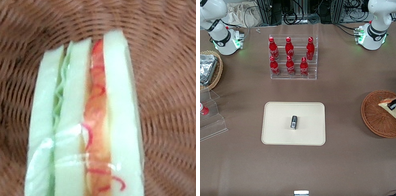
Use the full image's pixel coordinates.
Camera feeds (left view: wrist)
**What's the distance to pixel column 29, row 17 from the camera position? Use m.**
Approximately 0.286 meters.

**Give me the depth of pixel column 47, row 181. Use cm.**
12.3 centimeters from the camera.

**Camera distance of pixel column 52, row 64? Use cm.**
Close to 16.0 centimeters.

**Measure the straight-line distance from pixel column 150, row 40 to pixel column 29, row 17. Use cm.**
Just about 10.8 centimeters.

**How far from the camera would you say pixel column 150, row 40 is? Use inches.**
Maybe 11.4 inches.

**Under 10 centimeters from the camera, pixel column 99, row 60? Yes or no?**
No.

